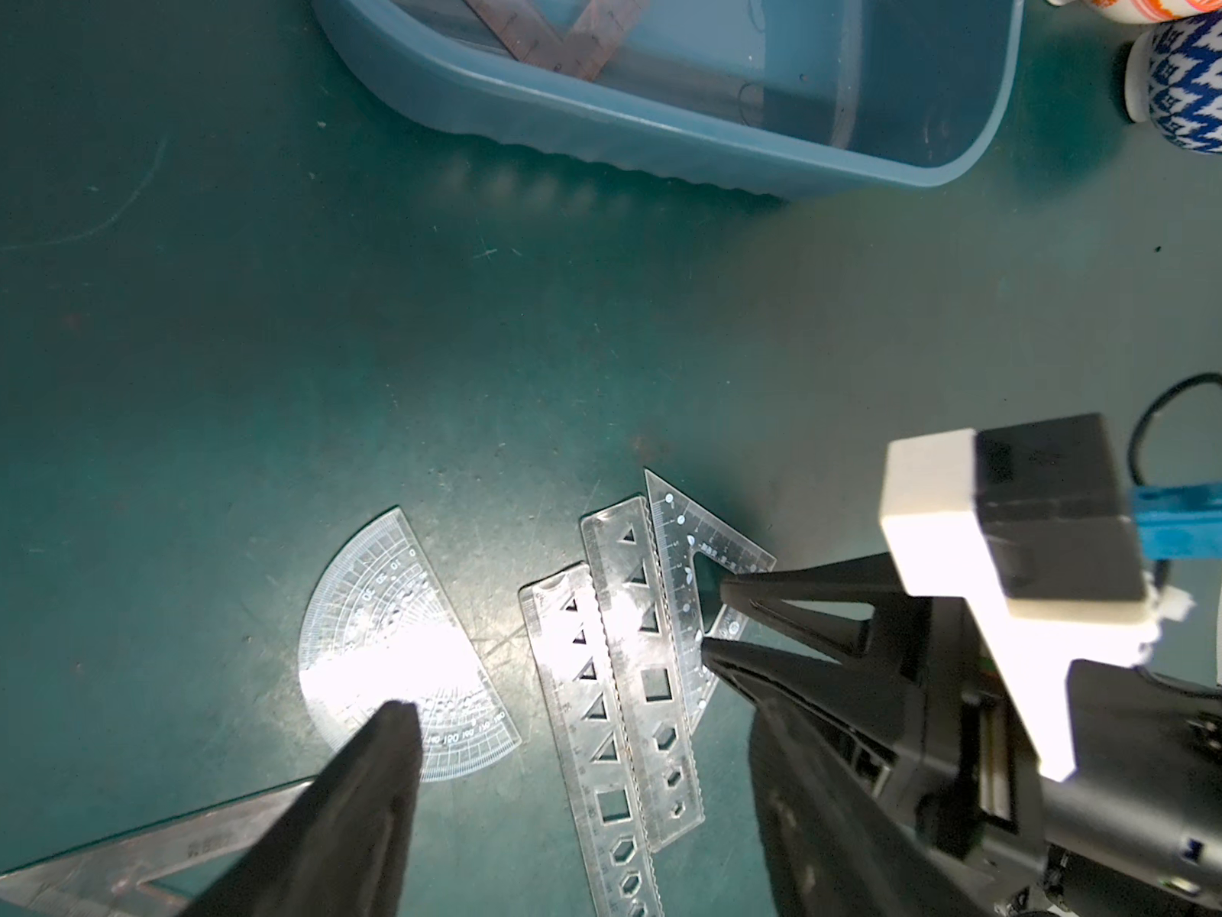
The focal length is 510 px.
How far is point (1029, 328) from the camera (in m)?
0.315
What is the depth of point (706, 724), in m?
0.247
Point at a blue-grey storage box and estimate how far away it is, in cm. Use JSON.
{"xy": [654, 120], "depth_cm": 13.1}
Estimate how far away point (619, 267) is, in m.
0.204
